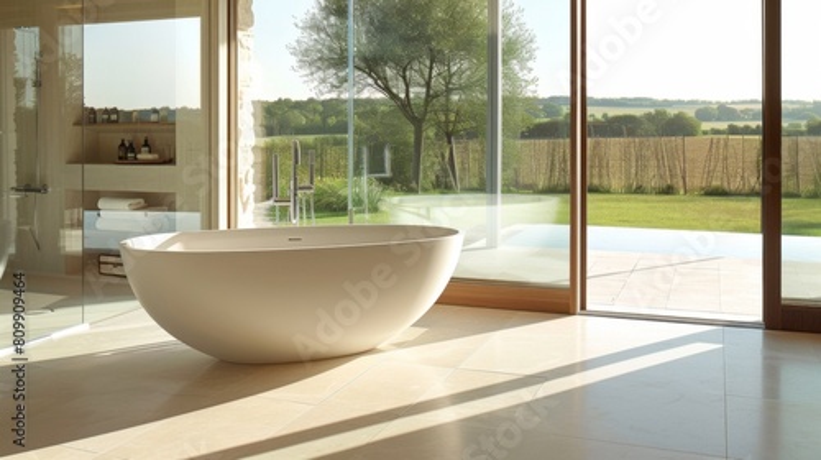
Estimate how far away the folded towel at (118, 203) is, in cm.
495.7
